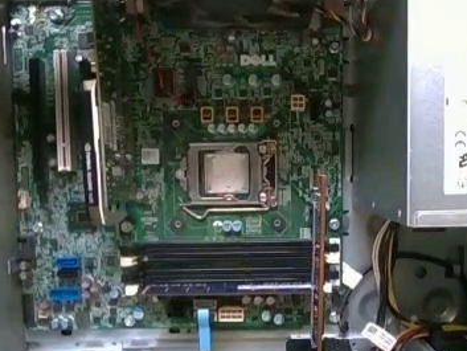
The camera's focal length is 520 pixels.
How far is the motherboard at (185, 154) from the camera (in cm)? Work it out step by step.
Physical size ≈ 24.4 cm
Opposite edges: (15, 156), (341, 154)
Size in the image = √((341 − 15)² + (156 − 154)²) = 326 px
Depth = focal length × physical size ÷ size in the image = 520 × 24.4 ÷ 326 = 38.9 cm
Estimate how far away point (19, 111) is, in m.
0.385
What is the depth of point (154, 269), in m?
0.393
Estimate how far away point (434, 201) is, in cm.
25.7
